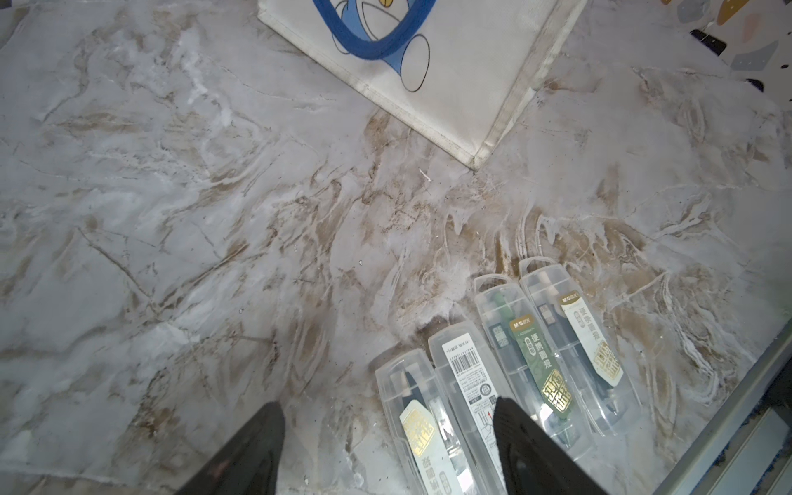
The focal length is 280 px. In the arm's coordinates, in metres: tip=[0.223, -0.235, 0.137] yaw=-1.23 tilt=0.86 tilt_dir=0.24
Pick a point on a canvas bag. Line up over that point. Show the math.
Canvas bag: pixel (458, 81)
Going straight down, the gripper lands at: (372, 396)
Error right in the image: about 0.065 m
Error up in the image: about 0.234 m
Image right, in the arm's axes = (cos(yaw), sin(yaw)) = (cos(-1.23), sin(-1.23)) = (0.334, -0.942)
Image up, in the arm's axes = (-sin(yaw), cos(yaw)) = (0.942, 0.334)
Move = error right * image right + error up * image up = 0.065 * (0.334, -0.942) + 0.234 * (0.942, 0.334) = (0.242, 0.017) m
New position = tip + move = (0.223, -0.235) + (0.242, 0.017) = (0.465, -0.218) m
Length of the move = sqrt(0.242^2 + 0.017^2) = 0.243 m
Lined up before the move (within 0.02 m)? 0.243 >= 0.02, so no
